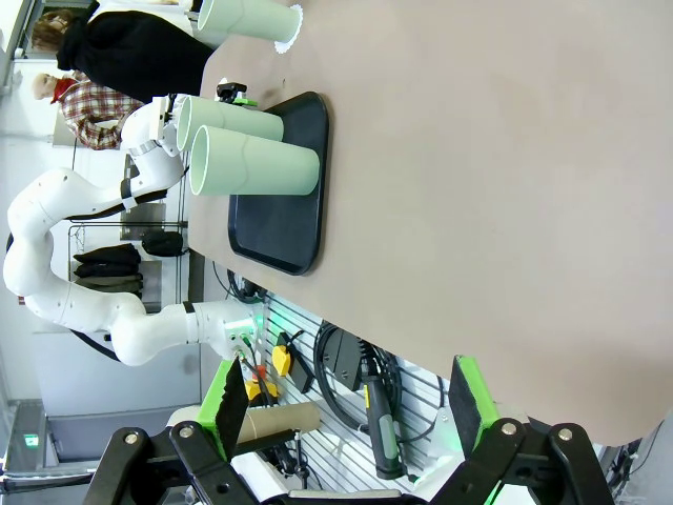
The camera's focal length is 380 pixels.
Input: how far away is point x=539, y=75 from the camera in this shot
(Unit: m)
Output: 0.250m, roughly.
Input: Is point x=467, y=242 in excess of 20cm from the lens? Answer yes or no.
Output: yes
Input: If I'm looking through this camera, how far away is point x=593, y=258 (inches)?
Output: Around 9.0in.
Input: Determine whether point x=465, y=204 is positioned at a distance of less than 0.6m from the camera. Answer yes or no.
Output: yes
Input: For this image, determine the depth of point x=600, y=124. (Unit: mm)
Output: Close to 215mm.
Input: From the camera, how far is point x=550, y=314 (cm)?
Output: Its depth is about 25.7cm.
